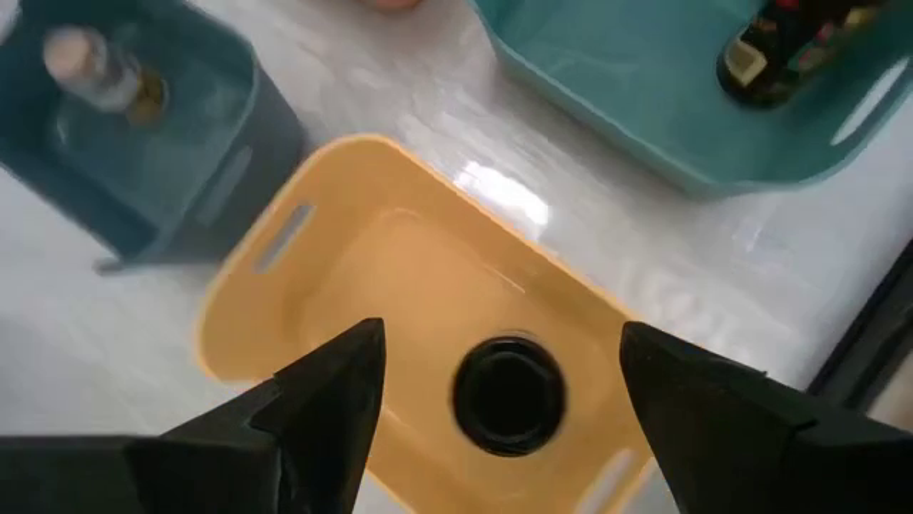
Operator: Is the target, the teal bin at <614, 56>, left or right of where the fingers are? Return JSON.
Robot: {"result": "right"}
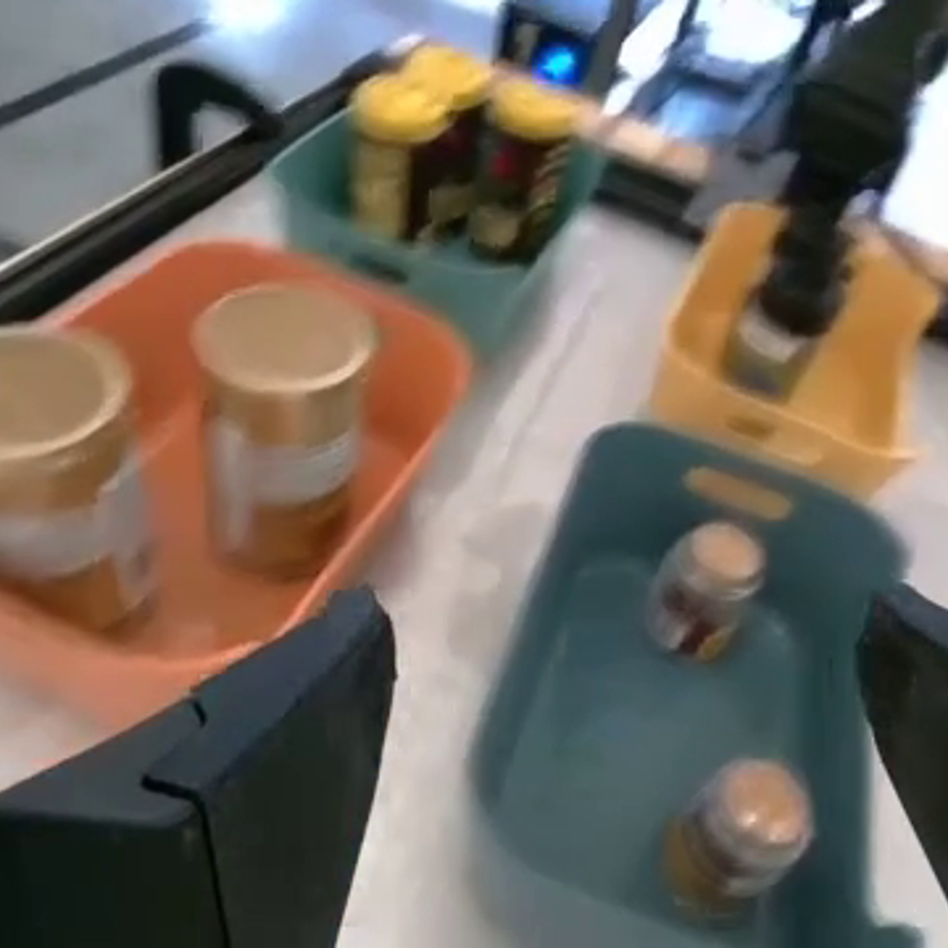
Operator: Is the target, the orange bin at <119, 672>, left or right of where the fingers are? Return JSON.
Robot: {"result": "left"}
